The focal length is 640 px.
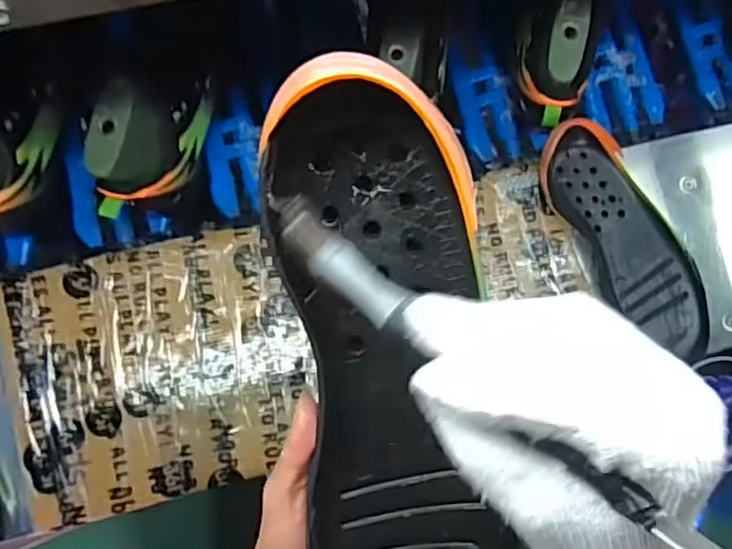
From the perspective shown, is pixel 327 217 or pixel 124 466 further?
pixel 124 466

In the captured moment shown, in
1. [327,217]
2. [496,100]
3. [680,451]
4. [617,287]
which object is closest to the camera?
[680,451]

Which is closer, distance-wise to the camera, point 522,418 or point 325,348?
point 522,418

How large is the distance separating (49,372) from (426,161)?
0.52 metres

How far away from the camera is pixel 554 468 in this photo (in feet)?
0.68

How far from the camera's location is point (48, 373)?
2.160ft

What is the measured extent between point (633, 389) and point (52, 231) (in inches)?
26.16

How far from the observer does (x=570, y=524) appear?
0.683ft

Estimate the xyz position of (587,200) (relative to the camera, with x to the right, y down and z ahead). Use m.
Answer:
(0.229, -0.076, 0.637)

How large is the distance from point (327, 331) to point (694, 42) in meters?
0.68

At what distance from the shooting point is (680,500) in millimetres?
191

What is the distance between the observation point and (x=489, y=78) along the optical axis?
71.3cm

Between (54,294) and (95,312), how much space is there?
1.65 inches

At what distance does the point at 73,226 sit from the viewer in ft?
2.37

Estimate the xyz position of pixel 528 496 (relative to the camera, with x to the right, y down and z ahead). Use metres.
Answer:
(0.055, 0.076, 0.209)

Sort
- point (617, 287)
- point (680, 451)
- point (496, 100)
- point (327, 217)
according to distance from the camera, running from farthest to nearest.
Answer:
1. point (496, 100)
2. point (617, 287)
3. point (327, 217)
4. point (680, 451)

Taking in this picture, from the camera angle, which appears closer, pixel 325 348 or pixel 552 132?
pixel 325 348

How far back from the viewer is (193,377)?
2.126ft

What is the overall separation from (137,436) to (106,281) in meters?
0.15

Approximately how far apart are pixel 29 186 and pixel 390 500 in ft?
1.71

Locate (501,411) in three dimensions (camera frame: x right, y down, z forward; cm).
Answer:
(4.4, 4.4, 19.9)

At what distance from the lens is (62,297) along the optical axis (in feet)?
2.20

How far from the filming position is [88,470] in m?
0.64
